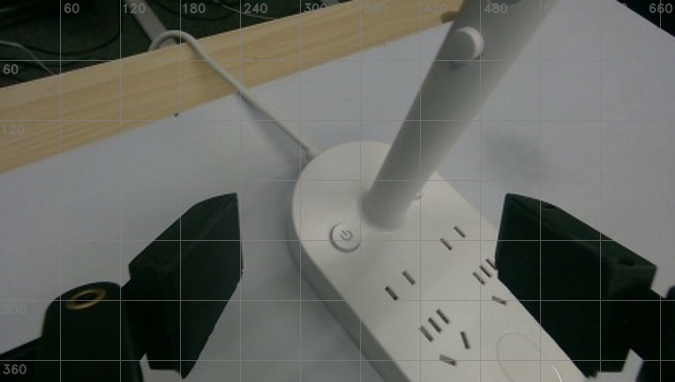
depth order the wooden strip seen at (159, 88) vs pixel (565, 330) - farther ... The wooden strip seen at (159, 88)
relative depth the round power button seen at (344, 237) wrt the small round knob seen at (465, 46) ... 80 mm
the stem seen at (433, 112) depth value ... 120 mm
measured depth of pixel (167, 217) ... 199 mm
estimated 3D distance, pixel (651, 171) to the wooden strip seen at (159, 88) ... 425 mm
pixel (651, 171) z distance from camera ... 301 mm
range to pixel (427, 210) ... 198 mm
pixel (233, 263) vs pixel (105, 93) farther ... Pixel (105, 93)
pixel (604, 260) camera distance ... 67 mm
